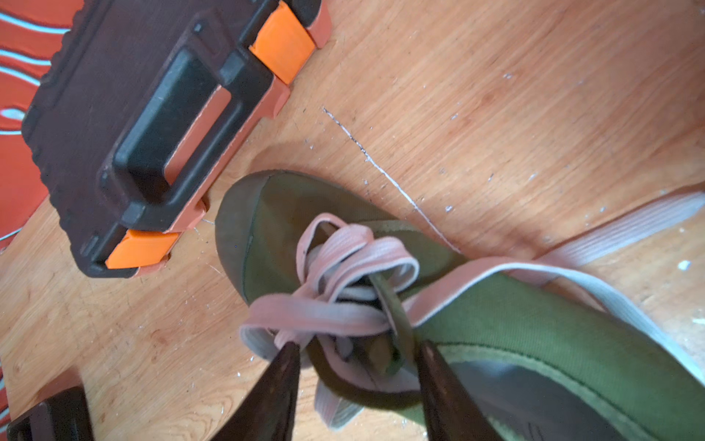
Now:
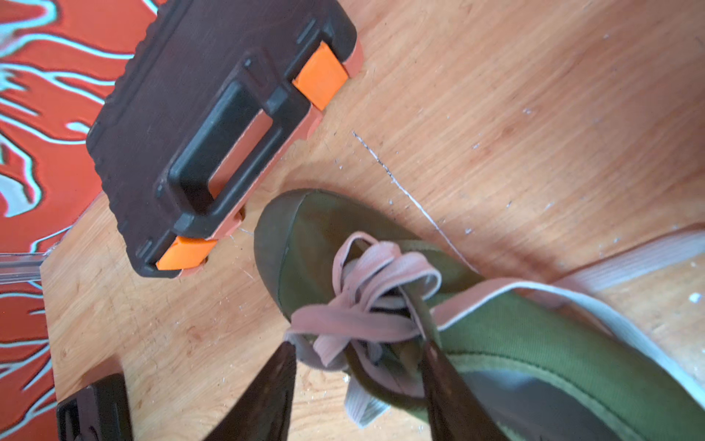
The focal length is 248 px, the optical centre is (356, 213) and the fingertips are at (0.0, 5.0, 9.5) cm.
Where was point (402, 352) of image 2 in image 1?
[373, 346]
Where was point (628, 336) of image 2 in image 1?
[622, 311]
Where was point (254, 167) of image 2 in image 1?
[212, 148]
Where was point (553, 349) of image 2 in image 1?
[538, 334]
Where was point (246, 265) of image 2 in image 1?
[213, 259]
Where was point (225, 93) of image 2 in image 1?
[174, 64]
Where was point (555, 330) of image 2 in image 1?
[540, 312]
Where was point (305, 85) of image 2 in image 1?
[264, 51]
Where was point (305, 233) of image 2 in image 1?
[269, 219]
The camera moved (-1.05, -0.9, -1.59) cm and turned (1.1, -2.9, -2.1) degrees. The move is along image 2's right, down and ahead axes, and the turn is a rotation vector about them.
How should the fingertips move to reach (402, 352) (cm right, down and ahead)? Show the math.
Same point in image 1: (373, 346)
Lens distortion: small
With the camera's turn undone = (373, 346) rotated by (-1.1, 2.9, 2.1) degrees = (381, 354)
Shift in x = 381 − 402 = -21 px
Pixels from centre = 381 − 356 = 25 px
Depth = (focal length × move right − pixels from centre × move ahead) / shift = (248 × (-1.05) − 25 × (-1.59)) / (-21) = (-260.4 − (-39.75)) / (-21) = -220.65 / (-21) = 10.5 cm
Right of the camera ≈ 1.9 cm
Down from the camera ≈ 5.5 cm
From the fingertips = (right, down, depth) − fingertips = (1.9, 5.5, 10.5) − (0.0, 5.0, 9.5) = (1.9, 0.5, 1.0) cm
Is that point where the fingertips would close? maybe
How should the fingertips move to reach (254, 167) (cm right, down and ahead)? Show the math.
Same point in image 1: (212, 148)
Lens distortion: small
With the camera's turn undone = (212, 148) rotated by (-1.1, 2.9, 2.1) degrees = (231, 150)
Shift in x = 231 − 254 = -23 px
Pixels from centre = 231 − 356 = -125 px
Depth = (focal length × move right − pixels from centre × move ahead) / shift = (248 × (-1.05) − (-125) × (-1.59)) / (-23) = (-260.4 − 198.75) / (-23) = -459.15 / (-23) = 20.0 cm
Right of the camera ≈ -8.3 cm
Down from the camera ≈ -3.5 cm
From the fingertips = (right, down, depth) − fingertips = (-8.3, -3.5, 20.0) − (0.0, 5.0, 9.5) = (-8.3, -8.5, 10.5) cm
Is that point where the fingertips would close? no
